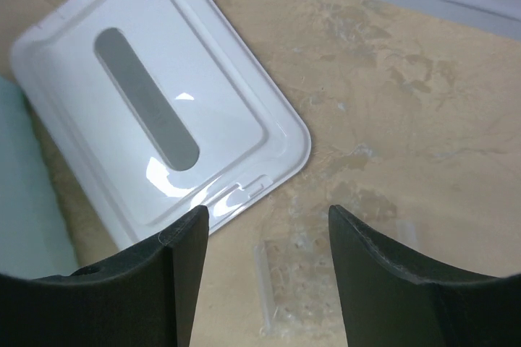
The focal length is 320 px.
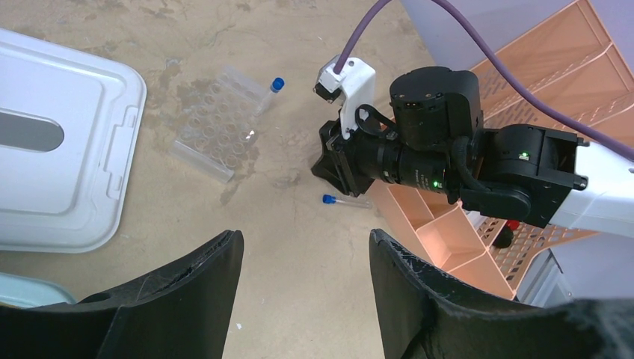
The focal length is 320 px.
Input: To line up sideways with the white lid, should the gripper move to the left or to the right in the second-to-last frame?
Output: Left.
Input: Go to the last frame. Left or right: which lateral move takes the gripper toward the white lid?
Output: Left.
